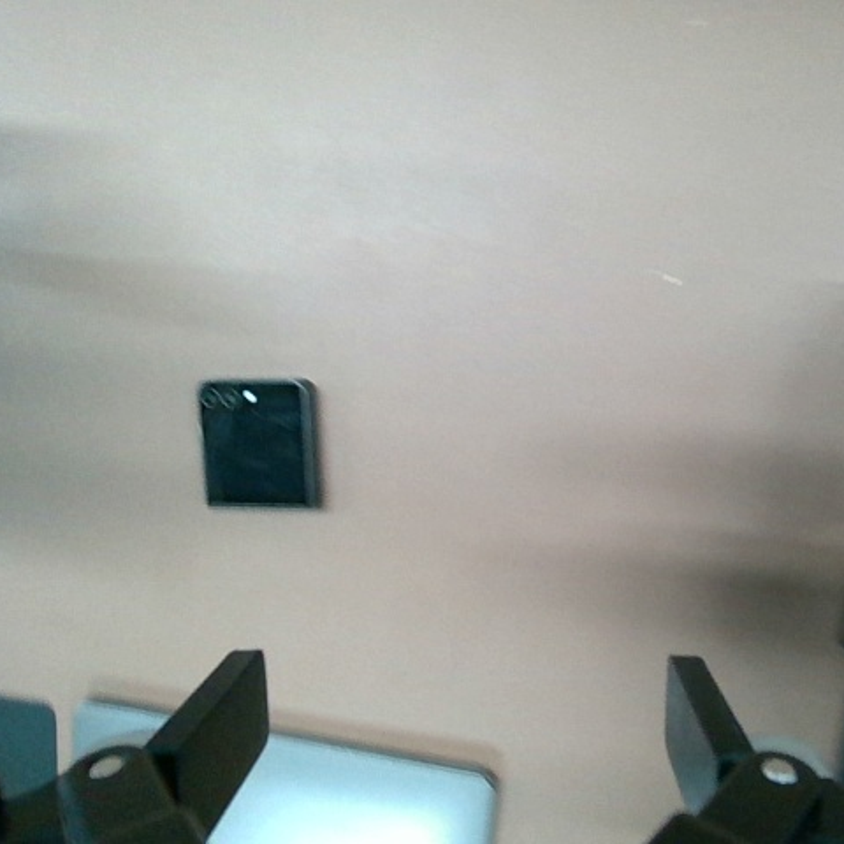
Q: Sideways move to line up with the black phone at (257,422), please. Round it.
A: 6 inches to the left
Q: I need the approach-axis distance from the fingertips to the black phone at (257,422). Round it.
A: roughly 11 inches
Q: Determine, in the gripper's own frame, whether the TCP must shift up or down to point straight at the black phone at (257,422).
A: up
